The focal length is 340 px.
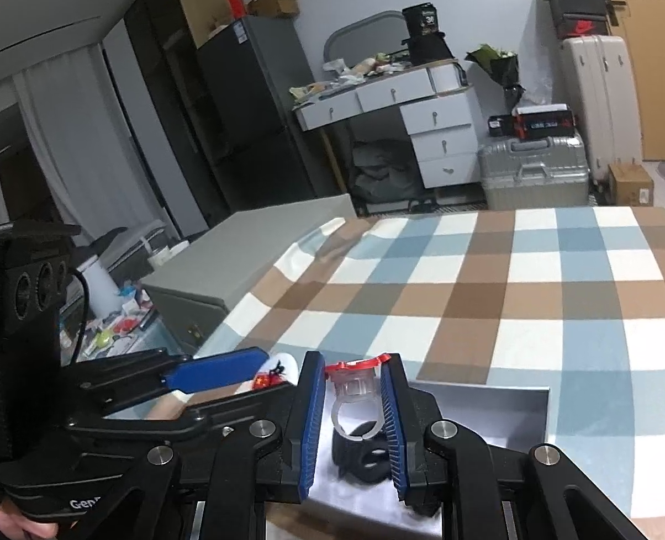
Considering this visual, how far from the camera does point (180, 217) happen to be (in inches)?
117.78

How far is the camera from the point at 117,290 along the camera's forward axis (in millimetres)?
1073

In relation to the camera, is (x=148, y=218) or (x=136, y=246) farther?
(x=148, y=218)

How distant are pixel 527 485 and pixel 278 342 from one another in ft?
1.227

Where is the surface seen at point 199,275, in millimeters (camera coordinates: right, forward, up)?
(-250, 603, -10)

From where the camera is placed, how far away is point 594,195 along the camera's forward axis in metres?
1.180

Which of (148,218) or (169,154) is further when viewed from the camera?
(148,218)

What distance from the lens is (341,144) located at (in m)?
2.045

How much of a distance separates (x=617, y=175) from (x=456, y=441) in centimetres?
146.6

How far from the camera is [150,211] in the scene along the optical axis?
3.078m

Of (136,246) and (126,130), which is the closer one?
(136,246)

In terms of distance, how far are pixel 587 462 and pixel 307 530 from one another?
7.92 inches

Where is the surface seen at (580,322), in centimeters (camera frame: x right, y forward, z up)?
(22.9, 25.3, -4.9)

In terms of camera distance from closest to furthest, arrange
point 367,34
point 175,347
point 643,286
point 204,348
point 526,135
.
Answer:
point 643,286
point 204,348
point 175,347
point 526,135
point 367,34

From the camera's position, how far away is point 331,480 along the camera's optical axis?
0.223 m

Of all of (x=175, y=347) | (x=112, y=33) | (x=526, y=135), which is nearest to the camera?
(x=175, y=347)

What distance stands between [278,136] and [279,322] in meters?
1.741

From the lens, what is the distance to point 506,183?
123.4cm

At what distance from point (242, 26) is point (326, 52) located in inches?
22.75

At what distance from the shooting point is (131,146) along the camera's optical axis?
2679 mm

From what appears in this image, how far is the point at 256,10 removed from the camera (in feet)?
5.869

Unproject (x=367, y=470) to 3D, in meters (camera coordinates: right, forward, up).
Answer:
(0.021, 0.198, -0.133)

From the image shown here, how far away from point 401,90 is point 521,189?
74.0 cm
